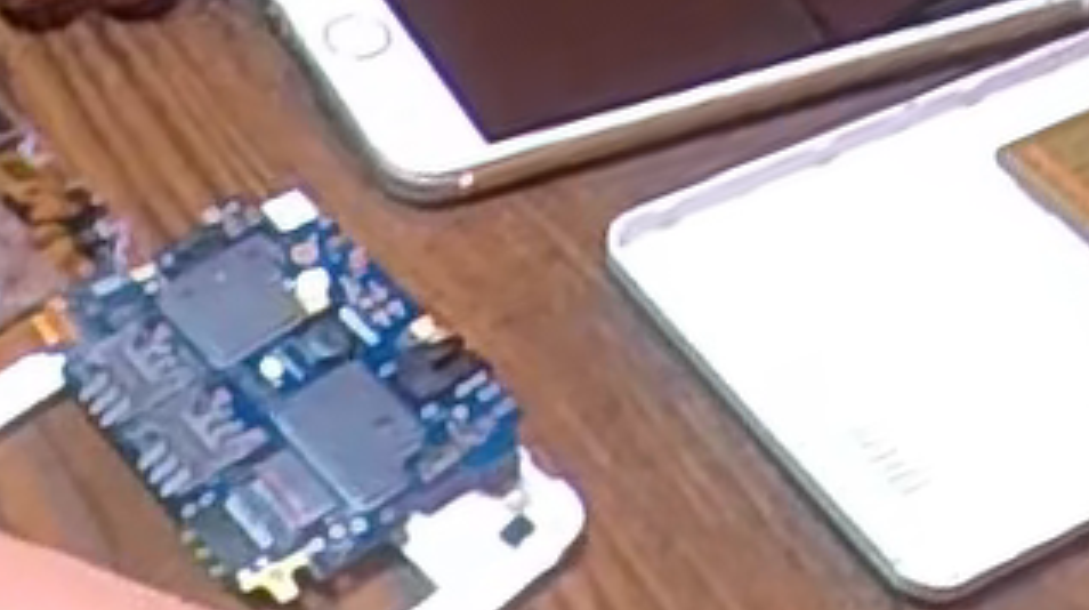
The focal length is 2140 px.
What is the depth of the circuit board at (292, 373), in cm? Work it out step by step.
Edge pixels: (170, 245), (403, 541)
Actual size: about 5.0 cm
Apparent size = sqrt((403 - 170)^2 + (541 - 245)^2) = 377 px
Depth = focal length * actual size / apparent size = 2140 * 5.0 / 377 = 28.4 cm
